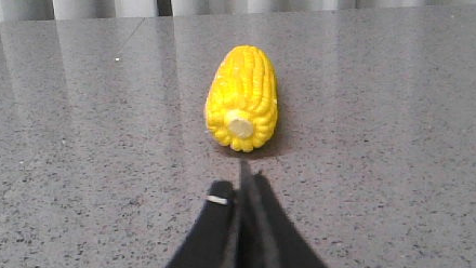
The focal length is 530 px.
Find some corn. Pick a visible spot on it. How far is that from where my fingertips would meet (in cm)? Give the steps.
Where the fingertips would meet: at (246, 219), depth ≈ 11.7 cm
Corn: at (243, 98), depth ≈ 35.4 cm
Forward = object depth - fingertip depth = 35.4 - 11.7 = 23.7 cm
Right of the fingertips ≈ 0.5 cm
Down from the fingertips ≈ -1.5 cm
Total distance = sqrt(forward^2 + right^2 + down^2) = sqrt(23.7^2 + 0.5^2 + (-1.5)^2) = 23.8 cm
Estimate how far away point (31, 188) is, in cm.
33.9
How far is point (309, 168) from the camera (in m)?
0.35
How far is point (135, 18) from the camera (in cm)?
76.9
